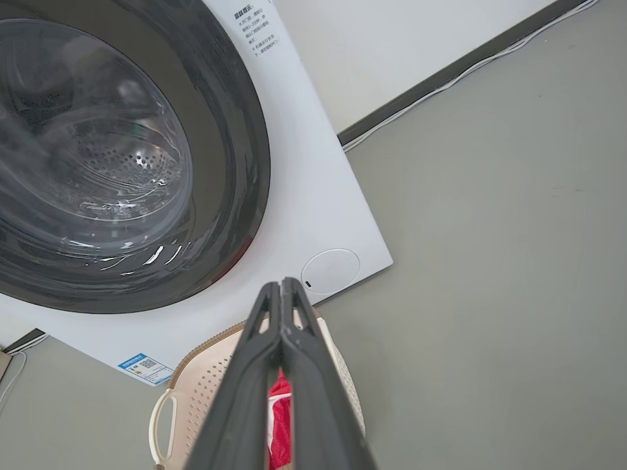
Question: Is it the point at (392,224) or the point at (535,277) that's farther from the camera?
Answer: the point at (392,224)

Question: Range to the point at (571,147)?
Answer: 72.5 centimeters

Question: Report the depth value at the point at (518,162).
Answer: 76.0 centimeters

Question: Estimate depth: the point at (122,304).
Answer: 52.1 centimeters

Question: quick q: the point at (223,352) farther from cam than the point at (14,41)? (Y/N)
Answer: Y

